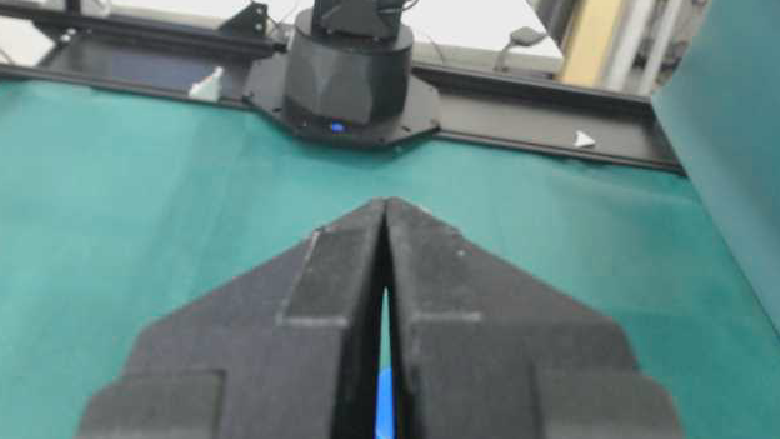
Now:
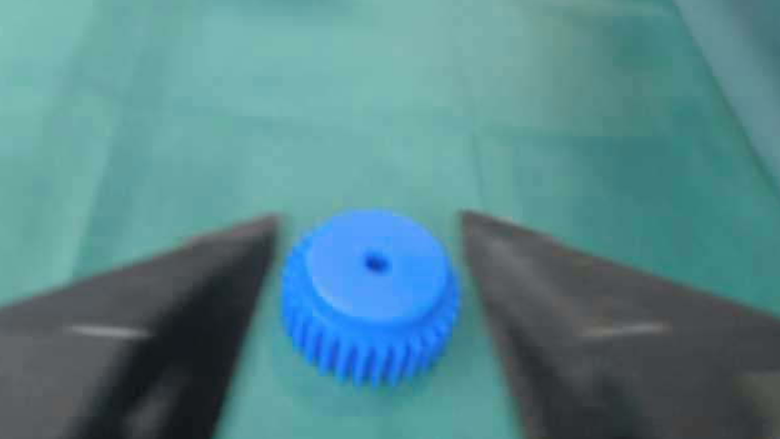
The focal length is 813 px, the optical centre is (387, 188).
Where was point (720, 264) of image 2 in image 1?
[745, 433]
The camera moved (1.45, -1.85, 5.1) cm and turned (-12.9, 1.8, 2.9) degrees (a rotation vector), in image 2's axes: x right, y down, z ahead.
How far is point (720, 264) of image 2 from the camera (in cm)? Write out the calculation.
In image 1: (745, 433)
Lens distortion: small
With the camera's turn undone = (745, 433) rotated by (12.9, -1.8, -2.9) degrees = (709, 225)
Shift in y = 225 - 264 = -39 px
Pixels from centre = 225 - 188 = 37 px
Depth = (focal length × move down - pixels from centre × move ahead) / shift = (813 × (-1.85) - 37 × 5.1) / (-39) = (-1504.05 - 188.7) / (-39) = -1692.75 / (-39) = 43.4 cm
